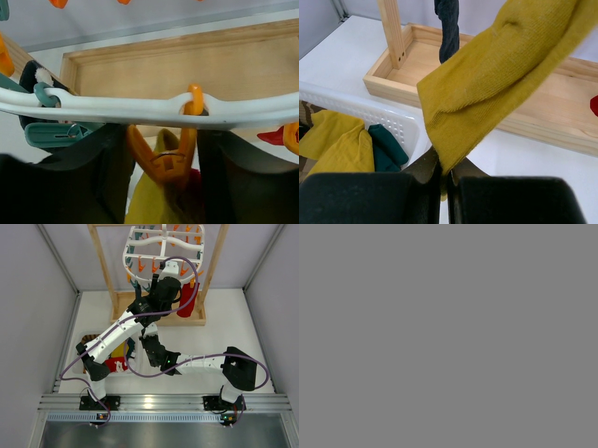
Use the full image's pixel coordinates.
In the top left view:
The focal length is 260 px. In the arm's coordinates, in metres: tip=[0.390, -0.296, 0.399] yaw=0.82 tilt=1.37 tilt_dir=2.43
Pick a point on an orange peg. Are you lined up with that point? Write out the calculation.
Orange peg: pixel (167, 161)
Where the gripper would land, going straight down: (197, 183)
Error right in the picture: about 0.005 m (measured in the arm's xy plane; from this camera angle, the point appears left of the landing spot)
Error up in the picture: about -0.031 m (measured in the arm's xy plane; from this camera angle, the point appears above the landing spot)
Picture right, in the arm's axes = (cos(yaw), sin(yaw)) = (cos(0.82), sin(0.82)) = (0.682, 0.731)
Picture up, in the arm's axes = (-sin(yaw), cos(yaw)) = (-0.731, 0.682)
Move = error right * picture right + error up * picture up = 0.005 * (0.682, 0.731) + (-0.031) * (-0.731, 0.682) = (0.026, -0.017) m
New position = tip + move = (0.390, -0.296) + (0.026, -0.017) = (0.416, -0.313) m
Length of the move = sqrt(0.026^2 + (-0.017)^2) = 0.031 m
Lined up (within 0.02 m)? 0.031 >= 0.02, so no
